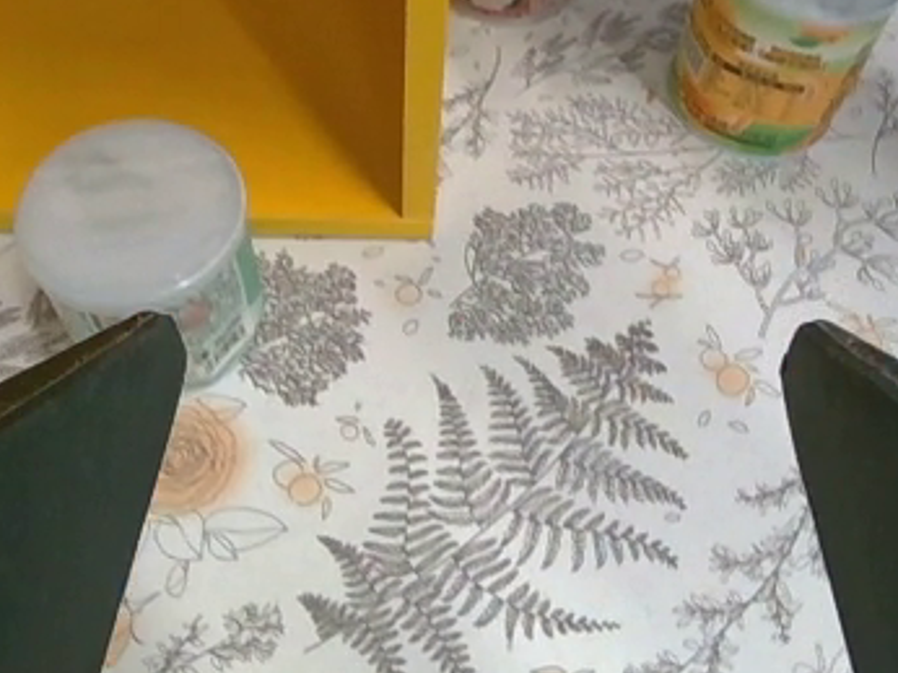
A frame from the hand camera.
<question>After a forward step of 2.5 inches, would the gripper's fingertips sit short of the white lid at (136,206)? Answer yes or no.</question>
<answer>Yes.</answer>
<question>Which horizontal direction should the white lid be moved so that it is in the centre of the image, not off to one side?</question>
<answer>right</answer>
